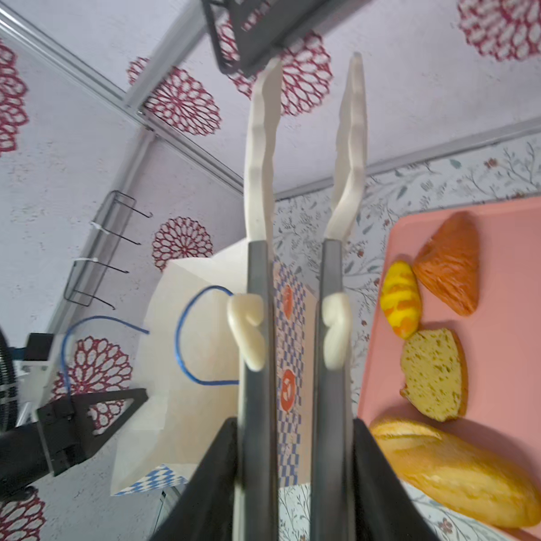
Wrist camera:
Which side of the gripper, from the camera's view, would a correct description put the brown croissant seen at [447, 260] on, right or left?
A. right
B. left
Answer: A. right
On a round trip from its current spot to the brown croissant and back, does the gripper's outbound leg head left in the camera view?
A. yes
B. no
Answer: B. no
